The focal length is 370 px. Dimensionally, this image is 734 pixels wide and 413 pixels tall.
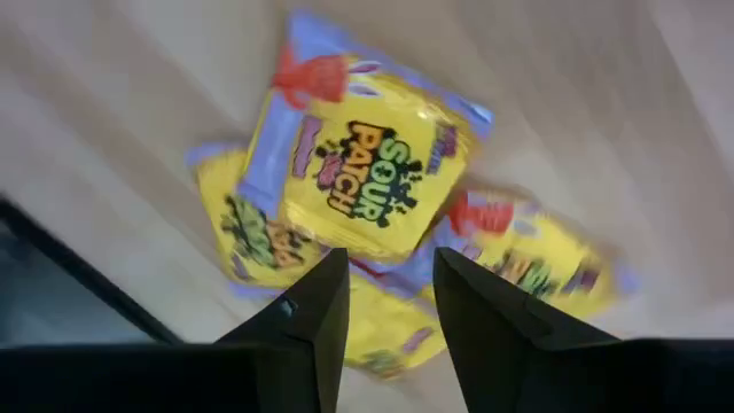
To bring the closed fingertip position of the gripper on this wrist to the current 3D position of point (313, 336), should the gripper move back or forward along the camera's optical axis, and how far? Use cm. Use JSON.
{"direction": "back", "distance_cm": 5.0}

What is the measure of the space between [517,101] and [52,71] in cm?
19.0

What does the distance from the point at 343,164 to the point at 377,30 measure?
4.8cm

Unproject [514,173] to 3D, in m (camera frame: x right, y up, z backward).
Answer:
(0.055, 0.012, -0.140)

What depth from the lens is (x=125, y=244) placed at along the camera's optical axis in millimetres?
202

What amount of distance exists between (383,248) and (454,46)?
0.266ft

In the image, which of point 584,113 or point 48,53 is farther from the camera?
point 48,53

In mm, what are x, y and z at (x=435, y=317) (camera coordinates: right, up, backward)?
(32, -52, -174)

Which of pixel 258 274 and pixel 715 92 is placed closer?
pixel 715 92

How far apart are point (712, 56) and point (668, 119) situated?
0.065 ft

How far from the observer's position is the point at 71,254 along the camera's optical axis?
213mm

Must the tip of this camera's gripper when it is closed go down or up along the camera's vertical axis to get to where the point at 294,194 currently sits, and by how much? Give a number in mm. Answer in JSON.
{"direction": "up", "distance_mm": 23}

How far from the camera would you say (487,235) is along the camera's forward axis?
14.8cm

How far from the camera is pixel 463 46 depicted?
0.402ft

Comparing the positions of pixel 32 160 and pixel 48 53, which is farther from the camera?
pixel 32 160

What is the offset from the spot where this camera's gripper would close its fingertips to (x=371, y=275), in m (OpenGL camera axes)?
(-0.009, -0.013, -0.056)

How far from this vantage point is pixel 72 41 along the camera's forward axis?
14.9 cm

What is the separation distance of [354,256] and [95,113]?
13.1 cm

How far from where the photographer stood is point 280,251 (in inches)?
6.71

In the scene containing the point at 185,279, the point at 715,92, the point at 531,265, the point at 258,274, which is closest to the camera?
the point at 715,92

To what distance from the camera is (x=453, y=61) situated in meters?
0.126

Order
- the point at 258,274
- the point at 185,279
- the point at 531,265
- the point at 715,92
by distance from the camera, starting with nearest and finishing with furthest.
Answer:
the point at 715,92 < the point at 531,265 < the point at 258,274 < the point at 185,279

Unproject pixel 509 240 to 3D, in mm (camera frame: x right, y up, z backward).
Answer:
(57, -14, -148)

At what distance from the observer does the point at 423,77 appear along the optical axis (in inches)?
5.11

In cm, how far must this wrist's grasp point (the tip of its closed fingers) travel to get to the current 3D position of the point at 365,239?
4.8

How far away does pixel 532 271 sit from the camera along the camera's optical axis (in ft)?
0.503

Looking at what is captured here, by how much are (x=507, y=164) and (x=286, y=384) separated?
11.9 centimetres
